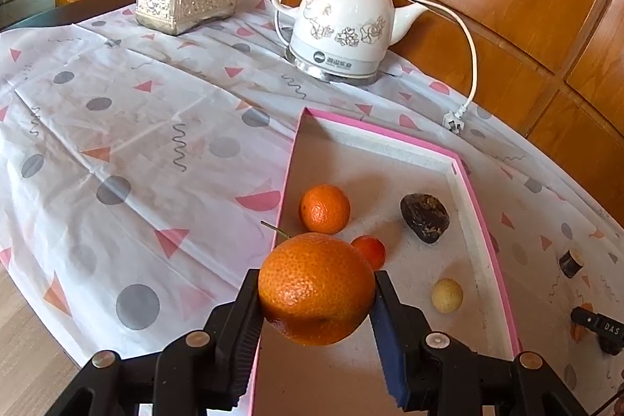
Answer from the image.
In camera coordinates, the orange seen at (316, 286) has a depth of 3.6 inches.
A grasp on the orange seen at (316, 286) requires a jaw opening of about 1.4 inches.
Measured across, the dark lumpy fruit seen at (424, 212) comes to 1.9 inches.
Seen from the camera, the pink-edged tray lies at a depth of 6.4 inches.
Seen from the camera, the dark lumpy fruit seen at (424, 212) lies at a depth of 10.5 inches.
